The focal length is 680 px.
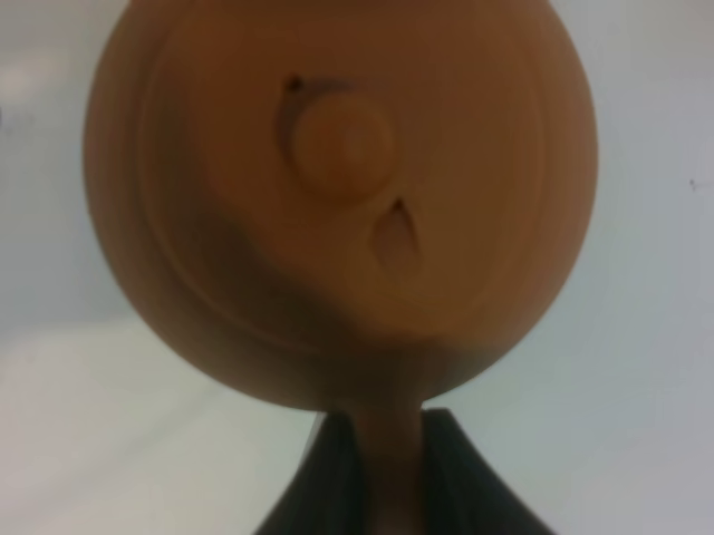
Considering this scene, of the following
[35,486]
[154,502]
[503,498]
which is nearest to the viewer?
[503,498]

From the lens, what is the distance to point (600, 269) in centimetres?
27.7

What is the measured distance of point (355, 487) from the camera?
0.10 metres

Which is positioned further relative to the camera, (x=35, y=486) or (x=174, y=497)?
(x=174, y=497)

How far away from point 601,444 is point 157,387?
193mm

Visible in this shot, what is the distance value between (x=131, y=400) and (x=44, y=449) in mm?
36

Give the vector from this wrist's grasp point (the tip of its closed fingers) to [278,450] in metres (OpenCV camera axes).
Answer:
(-0.047, 0.070, 0.251)

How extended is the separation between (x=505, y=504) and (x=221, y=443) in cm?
27.6

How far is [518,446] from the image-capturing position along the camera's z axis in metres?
0.32

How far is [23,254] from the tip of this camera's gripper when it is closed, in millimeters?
134

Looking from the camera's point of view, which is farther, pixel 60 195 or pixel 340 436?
pixel 60 195

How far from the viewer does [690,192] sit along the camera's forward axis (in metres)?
0.26

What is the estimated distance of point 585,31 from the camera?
25.6 cm

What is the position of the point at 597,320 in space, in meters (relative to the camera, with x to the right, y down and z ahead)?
(0.099, 0.022, 0.285)

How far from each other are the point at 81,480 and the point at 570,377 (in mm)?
207

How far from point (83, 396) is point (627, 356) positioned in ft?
0.71

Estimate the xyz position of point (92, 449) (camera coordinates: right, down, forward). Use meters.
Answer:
(-0.104, 0.071, 0.268)

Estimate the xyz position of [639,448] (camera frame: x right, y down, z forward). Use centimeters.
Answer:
(12.2, 7.8, 29.8)

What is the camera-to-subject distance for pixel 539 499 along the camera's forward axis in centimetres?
32.7

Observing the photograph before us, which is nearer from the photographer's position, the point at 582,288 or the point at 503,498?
the point at 503,498

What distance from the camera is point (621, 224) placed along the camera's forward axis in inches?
10.68

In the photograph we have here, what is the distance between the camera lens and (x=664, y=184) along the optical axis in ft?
0.87

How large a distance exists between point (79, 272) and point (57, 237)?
0.055ft

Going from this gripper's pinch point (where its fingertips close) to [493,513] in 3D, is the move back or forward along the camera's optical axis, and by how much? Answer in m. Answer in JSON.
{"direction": "back", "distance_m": 0.037}

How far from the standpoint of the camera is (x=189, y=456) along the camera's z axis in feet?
1.06

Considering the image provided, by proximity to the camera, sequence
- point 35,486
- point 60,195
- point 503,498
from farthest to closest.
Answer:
point 35,486 → point 60,195 → point 503,498

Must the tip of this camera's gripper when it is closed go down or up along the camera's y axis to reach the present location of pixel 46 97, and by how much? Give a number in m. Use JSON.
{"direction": "up", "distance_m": 0.076}
